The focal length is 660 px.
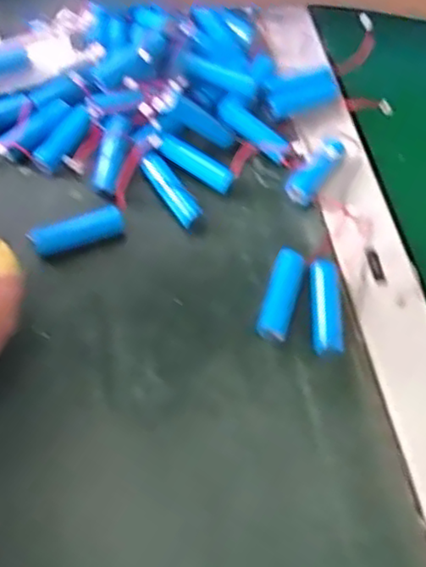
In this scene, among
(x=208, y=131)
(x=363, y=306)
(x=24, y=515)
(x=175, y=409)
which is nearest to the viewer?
(x=24, y=515)

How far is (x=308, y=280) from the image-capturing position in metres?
0.359

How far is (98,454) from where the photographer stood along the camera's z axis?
31.7 cm

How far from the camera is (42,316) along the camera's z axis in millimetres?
348

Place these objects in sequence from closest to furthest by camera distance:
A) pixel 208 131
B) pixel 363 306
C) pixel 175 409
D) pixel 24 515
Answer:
pixel 24 515
pixel 175 409
pixel 363 306
pixel 208 131

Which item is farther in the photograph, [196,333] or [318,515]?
[196,333]

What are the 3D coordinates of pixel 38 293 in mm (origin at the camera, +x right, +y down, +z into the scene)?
(-94, 5, 358)

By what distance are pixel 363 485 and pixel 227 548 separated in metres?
0.071

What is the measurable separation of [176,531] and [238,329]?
10.6 centimetres

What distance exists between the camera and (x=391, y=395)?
33.7 centimetres

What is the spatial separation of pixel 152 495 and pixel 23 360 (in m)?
0.093

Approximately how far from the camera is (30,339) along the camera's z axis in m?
0.341

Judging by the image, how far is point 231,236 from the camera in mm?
384

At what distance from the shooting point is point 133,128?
1.295 ft

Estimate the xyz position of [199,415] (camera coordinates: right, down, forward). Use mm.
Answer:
(-7, 65, 330)

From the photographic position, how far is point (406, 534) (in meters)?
0.303

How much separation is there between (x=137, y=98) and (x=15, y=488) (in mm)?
230

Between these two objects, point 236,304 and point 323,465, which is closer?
point 323,465

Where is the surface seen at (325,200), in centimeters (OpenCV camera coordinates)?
(6.9, -5.1, 39.7)

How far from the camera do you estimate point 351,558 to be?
29.6 centimetres

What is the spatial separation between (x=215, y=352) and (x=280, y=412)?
0.046m

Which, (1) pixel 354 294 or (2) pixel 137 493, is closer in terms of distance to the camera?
(2) pixel 137 493
